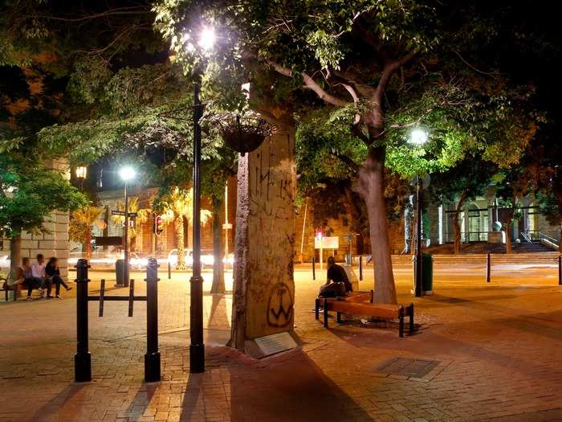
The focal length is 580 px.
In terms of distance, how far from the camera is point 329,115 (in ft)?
41.8

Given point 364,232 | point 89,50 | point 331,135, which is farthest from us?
point 364,232

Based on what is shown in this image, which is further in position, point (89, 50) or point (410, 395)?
point (89, 50)

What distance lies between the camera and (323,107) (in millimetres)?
15758

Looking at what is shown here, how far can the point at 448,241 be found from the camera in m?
54.5

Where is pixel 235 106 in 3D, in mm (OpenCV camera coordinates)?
(-645, -1485, 8203)

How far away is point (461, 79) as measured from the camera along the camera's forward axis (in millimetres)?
13273

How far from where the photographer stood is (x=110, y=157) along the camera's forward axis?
15.5m

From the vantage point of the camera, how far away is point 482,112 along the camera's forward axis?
11.7 m

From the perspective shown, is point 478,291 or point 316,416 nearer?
point 316,416

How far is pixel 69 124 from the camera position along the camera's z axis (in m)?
13.4

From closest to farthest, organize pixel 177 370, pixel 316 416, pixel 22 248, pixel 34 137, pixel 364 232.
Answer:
pixel 316 416 < pixel 177 370 < pixel 34 137 < pixel 22 248 < pixel 364 232

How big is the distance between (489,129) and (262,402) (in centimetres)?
926

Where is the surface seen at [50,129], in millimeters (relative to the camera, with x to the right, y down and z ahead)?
(-5332, -1892, 13320)

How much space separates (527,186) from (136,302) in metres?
25.4

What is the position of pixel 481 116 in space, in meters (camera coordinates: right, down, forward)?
(4.05, -1.90, 11.67)

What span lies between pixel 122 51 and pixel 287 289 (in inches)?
354

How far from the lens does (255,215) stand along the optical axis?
352 inches

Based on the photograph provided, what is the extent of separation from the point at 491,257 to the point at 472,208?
47.7ft

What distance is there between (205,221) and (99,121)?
2682 centimetres

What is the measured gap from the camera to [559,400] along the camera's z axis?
19.8 ft

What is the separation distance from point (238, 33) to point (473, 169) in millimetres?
37596

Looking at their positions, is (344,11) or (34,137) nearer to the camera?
(344,11)
